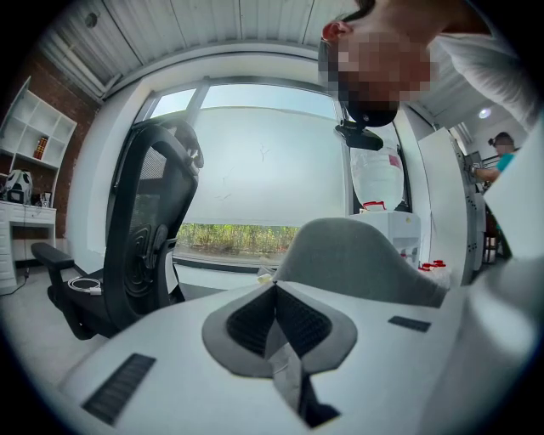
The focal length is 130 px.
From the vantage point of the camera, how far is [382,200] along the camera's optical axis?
0.46m

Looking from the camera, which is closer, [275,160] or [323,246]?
[323,246]

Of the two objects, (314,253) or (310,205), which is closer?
(314,253)

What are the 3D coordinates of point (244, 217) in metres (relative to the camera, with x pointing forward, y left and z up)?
(1.018, 0.228, 0.002)

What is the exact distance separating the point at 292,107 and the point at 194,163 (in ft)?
4.24

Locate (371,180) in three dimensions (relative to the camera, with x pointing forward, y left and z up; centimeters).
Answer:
(48.8, -45.1, 16.9)

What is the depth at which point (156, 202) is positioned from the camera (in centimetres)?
35.7

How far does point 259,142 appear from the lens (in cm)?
105.7

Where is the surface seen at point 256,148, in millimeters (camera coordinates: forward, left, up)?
(1053, 145, 619)

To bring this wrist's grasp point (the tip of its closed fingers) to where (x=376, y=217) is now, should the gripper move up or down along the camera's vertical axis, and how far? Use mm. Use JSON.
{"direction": "up", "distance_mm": 51}

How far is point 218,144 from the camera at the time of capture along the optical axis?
3.390 feet

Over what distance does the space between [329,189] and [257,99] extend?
1215mm

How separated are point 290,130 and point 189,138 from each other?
0.98 metres

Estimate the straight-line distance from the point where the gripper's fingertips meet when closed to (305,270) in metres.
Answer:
0.17

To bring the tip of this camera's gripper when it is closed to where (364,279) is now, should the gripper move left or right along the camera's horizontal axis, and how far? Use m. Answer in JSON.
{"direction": "right", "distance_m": 0.211}

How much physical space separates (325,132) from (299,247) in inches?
53.03

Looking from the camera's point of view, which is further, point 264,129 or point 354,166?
point 264,129

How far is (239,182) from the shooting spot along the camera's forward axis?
3.376ft

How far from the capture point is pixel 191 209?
0.99 metres

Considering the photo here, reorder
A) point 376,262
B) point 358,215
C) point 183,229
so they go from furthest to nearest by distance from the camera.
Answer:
point 183,229 > point 358,215 > point 376,262

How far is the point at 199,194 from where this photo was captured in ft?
3.28

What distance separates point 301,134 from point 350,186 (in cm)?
67.3

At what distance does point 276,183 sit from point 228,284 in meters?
0.83

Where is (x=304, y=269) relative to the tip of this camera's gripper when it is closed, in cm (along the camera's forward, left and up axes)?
(14.6, -6.0, -5.8)

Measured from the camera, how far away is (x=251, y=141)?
3.454 ft

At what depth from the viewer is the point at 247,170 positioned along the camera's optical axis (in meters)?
1.04

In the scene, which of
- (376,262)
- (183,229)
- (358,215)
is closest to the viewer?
(376,262)
